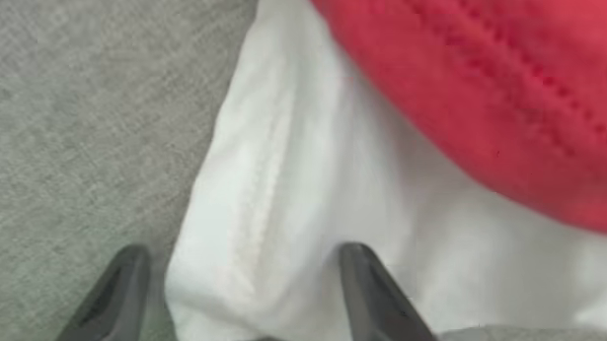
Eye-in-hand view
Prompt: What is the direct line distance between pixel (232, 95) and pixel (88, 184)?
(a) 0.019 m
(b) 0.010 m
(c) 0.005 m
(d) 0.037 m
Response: (d) 0.037 m

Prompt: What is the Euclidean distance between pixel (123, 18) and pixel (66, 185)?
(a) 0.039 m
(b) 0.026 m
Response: (a) 0.039 m

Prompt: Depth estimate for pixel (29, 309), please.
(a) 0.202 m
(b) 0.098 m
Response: (b) 0.098 m

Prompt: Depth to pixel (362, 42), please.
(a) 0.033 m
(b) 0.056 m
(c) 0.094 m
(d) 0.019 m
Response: (c) 0.094 m

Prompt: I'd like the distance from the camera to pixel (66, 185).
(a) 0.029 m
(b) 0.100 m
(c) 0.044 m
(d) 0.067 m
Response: (b) 0.100 m

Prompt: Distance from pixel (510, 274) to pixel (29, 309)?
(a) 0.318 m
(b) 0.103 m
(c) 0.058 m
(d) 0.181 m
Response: (b) 0.103 m

